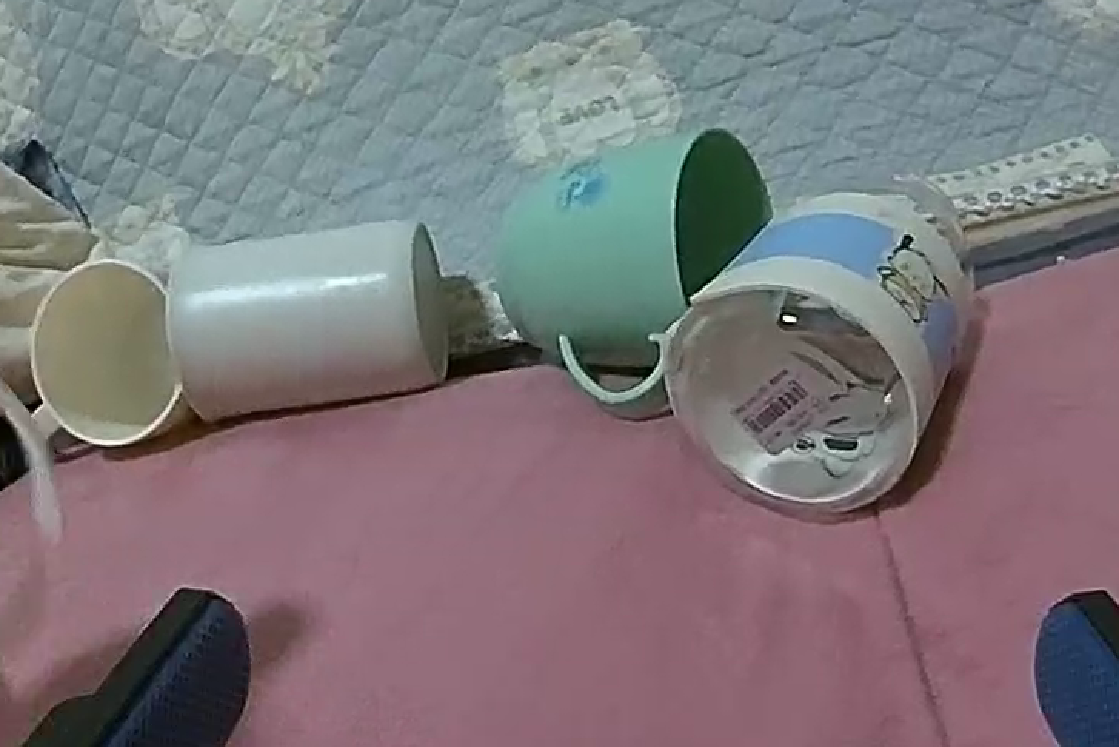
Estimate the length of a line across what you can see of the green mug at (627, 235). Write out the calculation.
Real size ≈ 9.5 cm
Endpoints: (560, 359), (682, 134)
Size in pixels = √((682 - 560)² + (359 - 134)²) = 256 px
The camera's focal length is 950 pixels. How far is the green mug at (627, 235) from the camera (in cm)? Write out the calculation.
Depth = focal length × real size / size in pixels = 950 × 9.5 / 256 = 35.3 cm
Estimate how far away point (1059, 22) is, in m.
0.438
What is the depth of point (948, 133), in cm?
43.9
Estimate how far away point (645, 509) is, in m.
0.288
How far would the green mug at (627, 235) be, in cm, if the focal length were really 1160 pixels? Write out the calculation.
Depth = focal length × real size / size in pixels = 1160 × 9.5 / 256 = 43.0 cm
